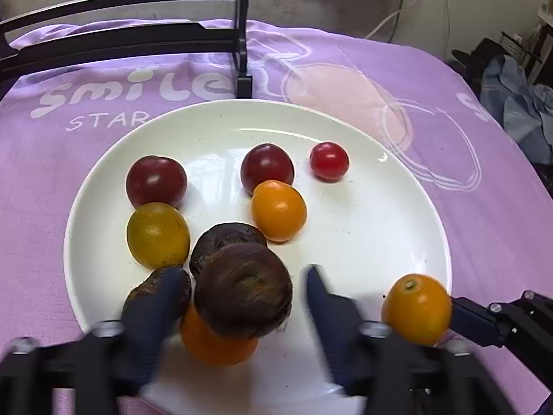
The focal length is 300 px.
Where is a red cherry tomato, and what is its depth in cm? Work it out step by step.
Pixel: (330, 162)
Opposite edges: (329, 142), (329, 181)
Apparent span = 181 − 142 = 39 px
True span ≈ 3.1 cm
Depth = focal length × true span ÷ apparent span = 300 × 3.1 ÷ 39 = 23.8 cm
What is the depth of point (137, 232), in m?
0.157
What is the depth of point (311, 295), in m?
0.097
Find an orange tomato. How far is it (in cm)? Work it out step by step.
Pixel: (278, 208)
Opposite edges: (255, 187), (299, 231)
Apparent span = √((299 − 255)² + (231 − 187)²) = 62 px
True span ≈ 3.9 cm
Depth = focal length × true span ÷ apparent span = 300 × 3.9 ÷ 62 = 18.9 cm
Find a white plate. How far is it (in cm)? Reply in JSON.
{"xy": [373, 228], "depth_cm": 21.2}
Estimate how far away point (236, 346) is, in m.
0.126
